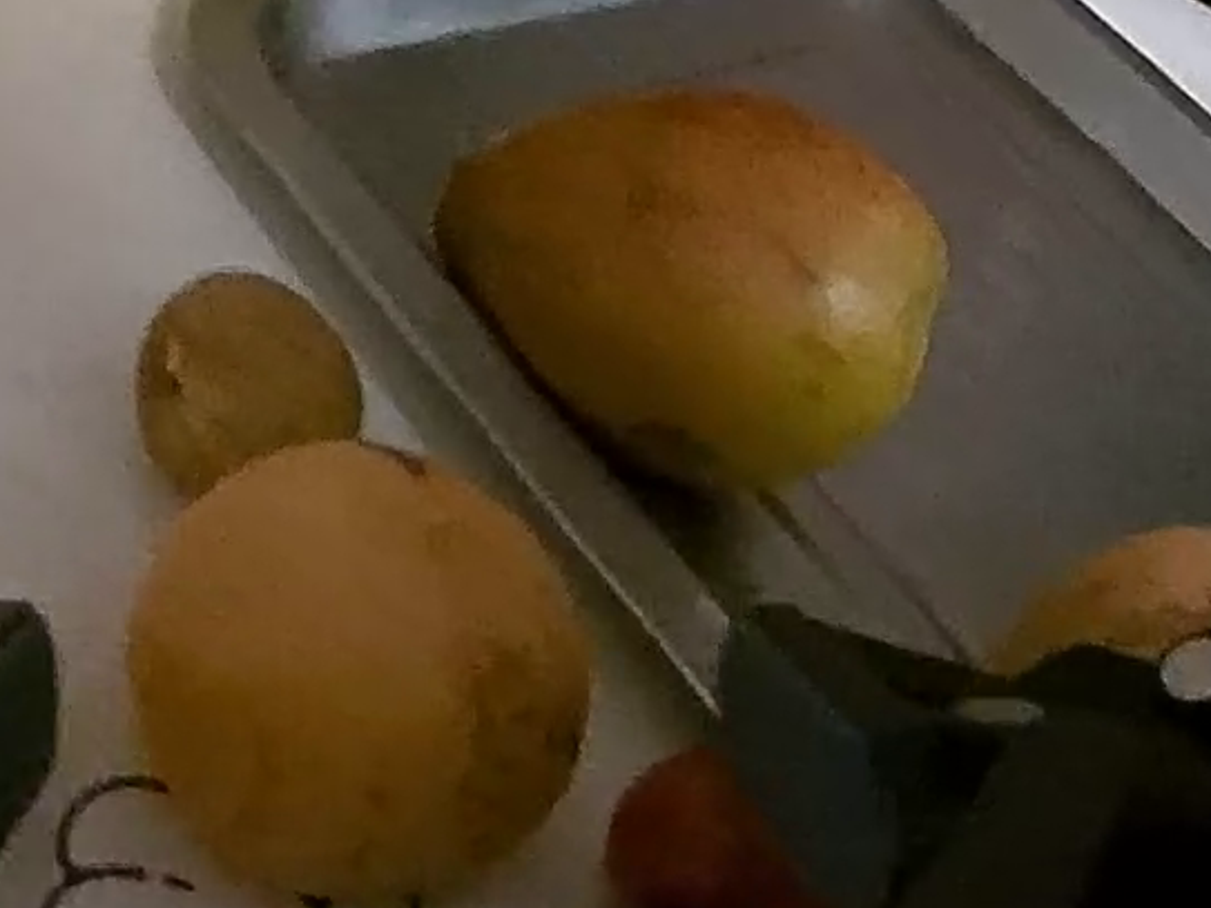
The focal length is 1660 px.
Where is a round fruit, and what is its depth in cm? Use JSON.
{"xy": [355, 657], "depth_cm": 14.6}
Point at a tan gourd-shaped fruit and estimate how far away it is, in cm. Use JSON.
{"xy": [714, 273], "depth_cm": 19.6}
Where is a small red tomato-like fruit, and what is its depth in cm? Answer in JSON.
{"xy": [703, 868], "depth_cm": 15.9}
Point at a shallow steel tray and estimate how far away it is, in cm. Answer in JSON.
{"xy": [1160, 335], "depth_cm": 28.6}
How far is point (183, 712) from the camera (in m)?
0.151
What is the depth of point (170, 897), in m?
0.156
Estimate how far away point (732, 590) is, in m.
0.213
